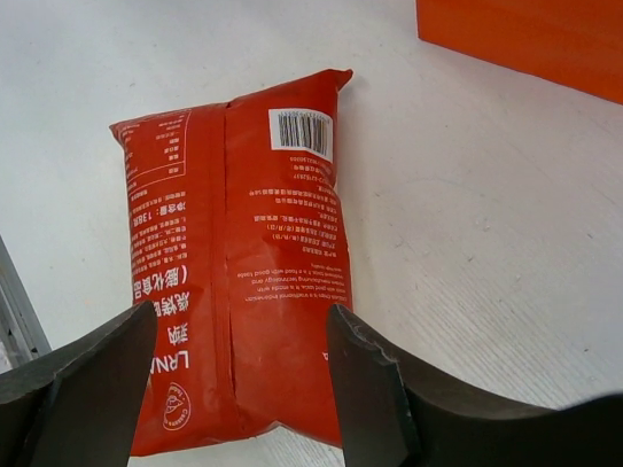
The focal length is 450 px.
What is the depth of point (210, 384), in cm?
24.0
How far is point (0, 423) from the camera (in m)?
0.062
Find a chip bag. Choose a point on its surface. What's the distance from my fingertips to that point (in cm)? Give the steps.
Where the fingertips would meet: pixel (240, 314), depth: about 14.9 cm
Chip bag: pixel (240, 253), depth: about 25.2 cm
Forward = object depth - fingertip depth = 25.2 - 14.9 = 10.3 cm
Right of the fingertips: about -0.5 cm
Down from the fingertips: about -2.3 cm
Total distance = sqrt(forward^2 + right^2 + down^2) = sqrt(10.3^2 + (-0.5)^2 + (-2.3)^2) = 10.6 cm
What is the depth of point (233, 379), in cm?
23.7
